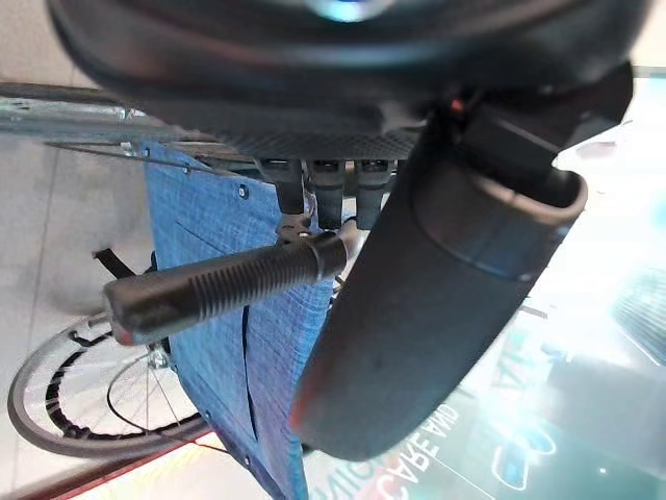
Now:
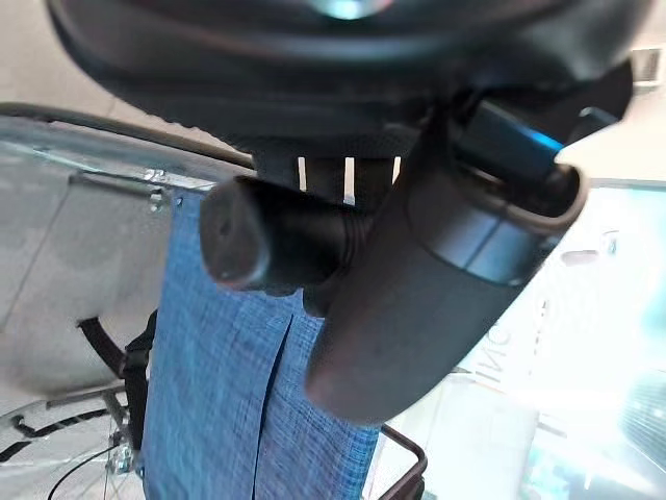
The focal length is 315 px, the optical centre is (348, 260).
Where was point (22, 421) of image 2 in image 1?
[76, 335]
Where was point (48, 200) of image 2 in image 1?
[46, 147]
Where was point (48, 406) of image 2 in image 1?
[90, 324]
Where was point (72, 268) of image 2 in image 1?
[83, 208]
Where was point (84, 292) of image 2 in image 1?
[99, 228]
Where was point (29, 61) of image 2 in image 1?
out of view
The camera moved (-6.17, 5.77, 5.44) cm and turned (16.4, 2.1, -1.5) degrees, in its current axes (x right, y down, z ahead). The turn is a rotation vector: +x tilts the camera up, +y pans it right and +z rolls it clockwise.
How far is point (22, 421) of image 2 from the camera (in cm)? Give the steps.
Same point in image 1: (76, 335)
Lens distortion: too large to triangulate
Depth ≈ 62.5 cm
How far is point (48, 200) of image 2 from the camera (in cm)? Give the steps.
Same point in image 1: (46, 147)
Lens distortion: small
With the camera's turn undone = (46, 147) rotated by (-16.4, -2.1, 1.5) degrees = (45, 232)
Disparity in y = 232 - 200 = 32 px
Pixels from centre = 232 - 260 = -28 px
Depth = (focal length * move down - pixels from centre * move ahead) / disparity = (315 * 5.77 - (-28) * 5.44) / 32 = (1817.55 - (-152.32)) / 32 = 1969.87 / 32 = 61.6 cm
